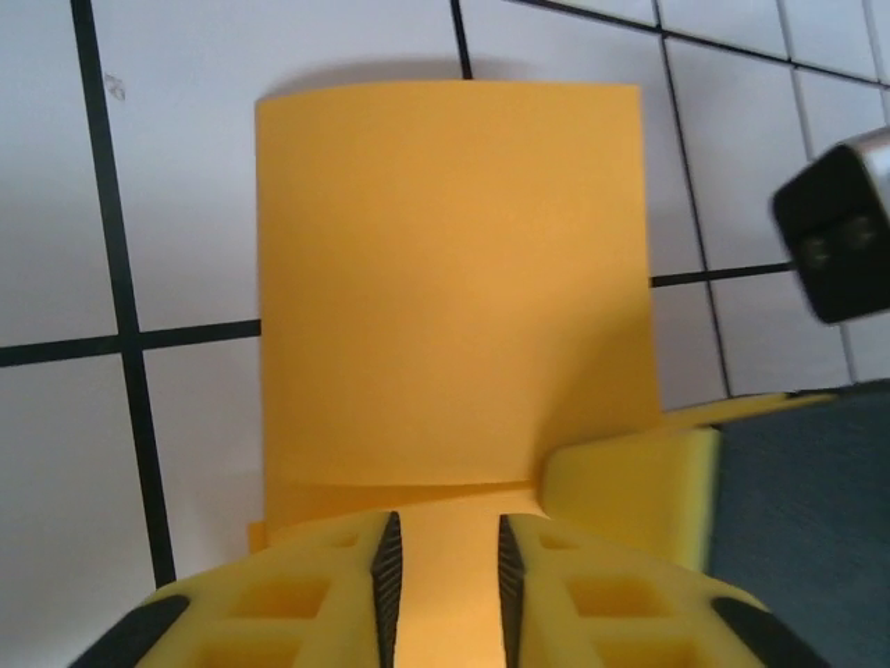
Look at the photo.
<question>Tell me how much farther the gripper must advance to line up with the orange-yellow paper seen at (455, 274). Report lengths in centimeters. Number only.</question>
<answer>6.4</answer>
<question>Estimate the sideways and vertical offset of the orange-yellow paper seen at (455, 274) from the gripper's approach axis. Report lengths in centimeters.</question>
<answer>0.2 to the right, 2.4 up</answer>
